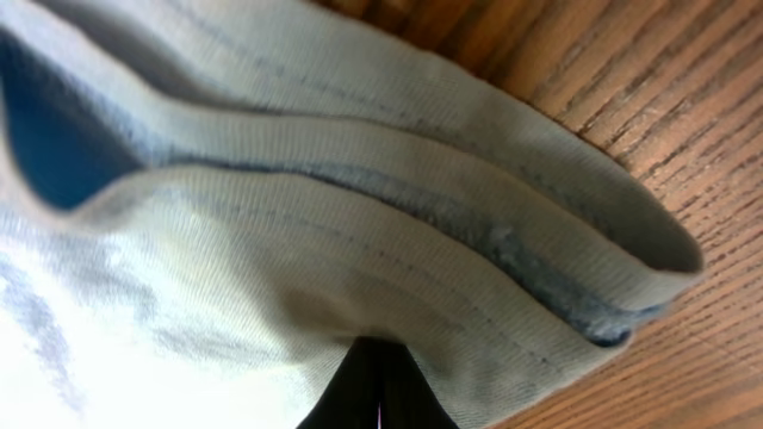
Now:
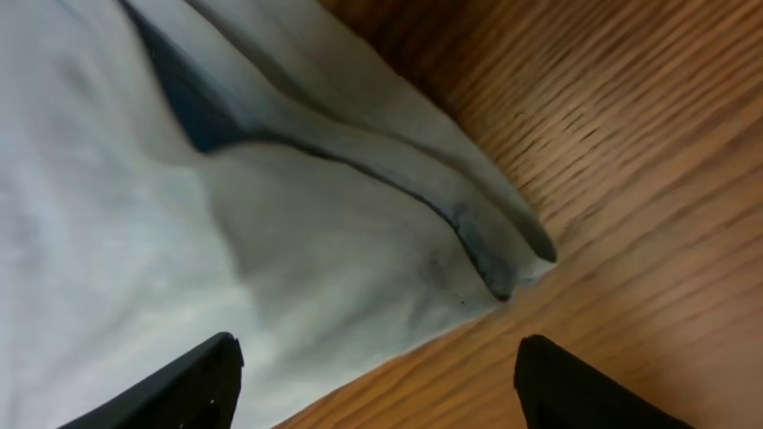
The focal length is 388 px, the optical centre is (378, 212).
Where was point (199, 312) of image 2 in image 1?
out of view
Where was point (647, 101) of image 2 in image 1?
[680, 361]
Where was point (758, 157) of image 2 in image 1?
out of view
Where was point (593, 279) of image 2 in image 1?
out of view
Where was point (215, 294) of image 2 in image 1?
out of view
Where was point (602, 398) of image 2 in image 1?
on the gripper
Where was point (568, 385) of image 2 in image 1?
on the gripper
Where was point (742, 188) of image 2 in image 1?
out of view
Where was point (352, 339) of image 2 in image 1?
out of view
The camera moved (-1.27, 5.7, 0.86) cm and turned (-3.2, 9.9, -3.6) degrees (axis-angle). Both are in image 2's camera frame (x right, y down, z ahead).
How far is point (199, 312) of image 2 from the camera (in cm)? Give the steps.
In image 1: out of view, so can't triangulate
Estimated depth ≈ 13.6 cm
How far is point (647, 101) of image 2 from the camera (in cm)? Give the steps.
In image 1: (680, 361)
Lens distortion: small
With the camera's turn undone = (680, 361) rotated by (3.2, -9.9, 3.6) degrees = (572, 337)
Disparity in y = 337 - 101 = 236 px
Pixels from centre = 337 - 212 = 125 px
Depth = (focal length × move down - pixels from centre × move ahead) / disparity = (388 × 5.7 - 125 × 0.86) / 236 = (2211.6 - 107.5) / 236 = 2104.1 / 236 = 8.9 cm
